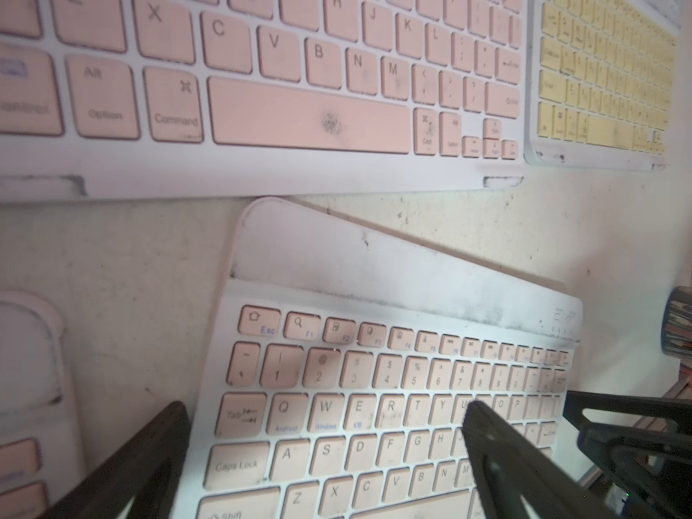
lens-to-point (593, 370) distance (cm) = 27.4
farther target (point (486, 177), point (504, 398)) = point (504, 398)
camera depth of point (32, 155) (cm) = 6.7
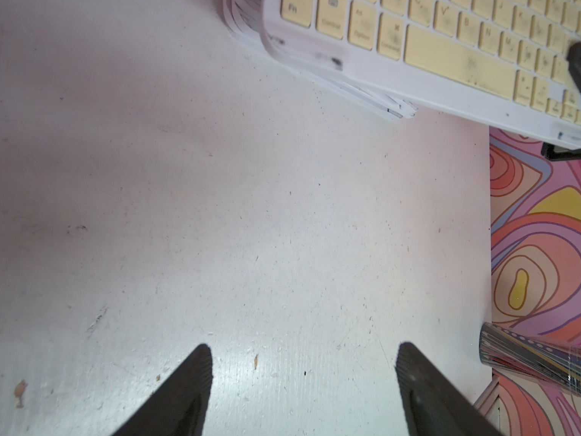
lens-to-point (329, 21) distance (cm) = 11.4
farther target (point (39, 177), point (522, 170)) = point (522, 170)
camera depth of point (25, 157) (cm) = 12.1
